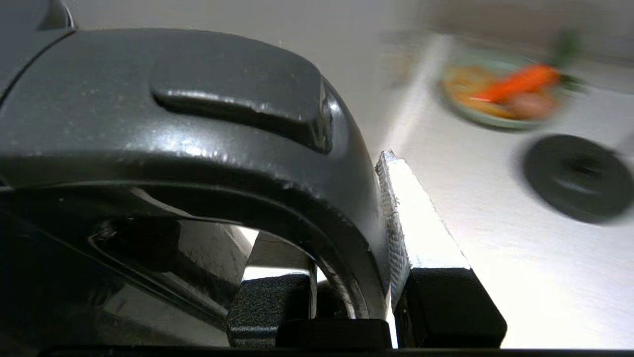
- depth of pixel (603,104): 46.2cm
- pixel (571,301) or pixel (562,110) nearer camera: Pixel (571,301)
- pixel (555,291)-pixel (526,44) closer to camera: Pixel (555,291)
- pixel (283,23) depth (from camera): 47.9cm
